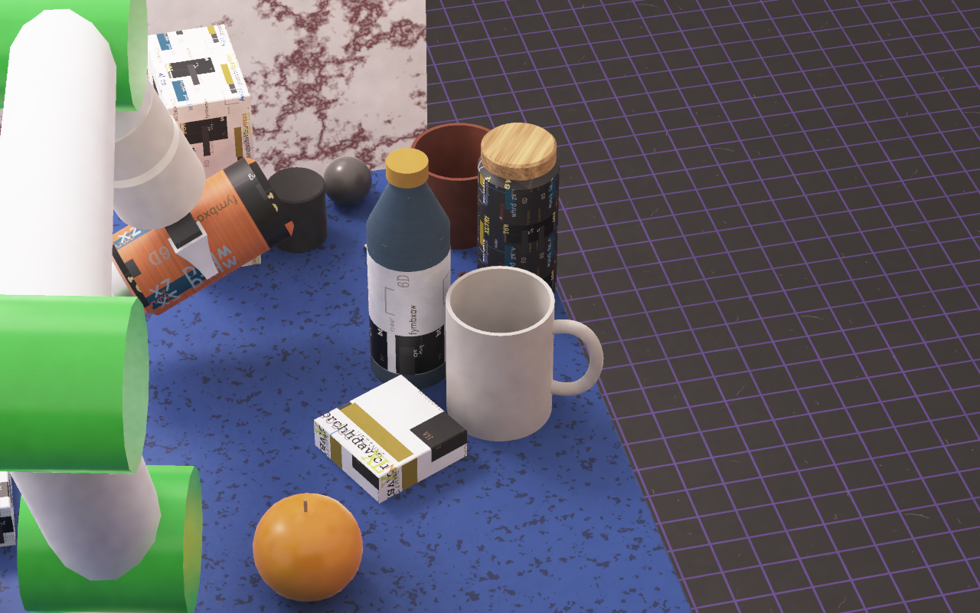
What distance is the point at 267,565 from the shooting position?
173.7 cm

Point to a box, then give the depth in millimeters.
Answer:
(390, 438), 1857 millimeters

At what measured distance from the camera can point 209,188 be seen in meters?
1.890

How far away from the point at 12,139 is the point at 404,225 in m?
0.393

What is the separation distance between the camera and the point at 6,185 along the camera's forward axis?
1.471 meters

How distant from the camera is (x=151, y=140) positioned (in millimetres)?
1772

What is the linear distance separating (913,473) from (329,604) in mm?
1141

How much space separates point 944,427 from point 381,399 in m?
1.092

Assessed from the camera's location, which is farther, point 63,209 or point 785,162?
point 785,162

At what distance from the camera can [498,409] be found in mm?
1874

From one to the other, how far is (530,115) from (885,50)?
48.0cm

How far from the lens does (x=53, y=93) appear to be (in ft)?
5.115

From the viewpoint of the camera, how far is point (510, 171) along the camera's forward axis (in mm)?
1917

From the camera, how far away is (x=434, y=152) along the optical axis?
206.6cm

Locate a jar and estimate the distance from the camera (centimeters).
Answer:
(230, 229), 188.1 centimeters

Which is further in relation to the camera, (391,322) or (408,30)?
(408,30)

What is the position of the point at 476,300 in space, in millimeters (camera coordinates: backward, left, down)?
(-1900, 10, -4)

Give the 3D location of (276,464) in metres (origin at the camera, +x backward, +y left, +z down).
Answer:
(-1.874, 0.153, 0.113)

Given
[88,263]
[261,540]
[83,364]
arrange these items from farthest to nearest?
1. [261,540]
2. [88,263]
3. [83,364]
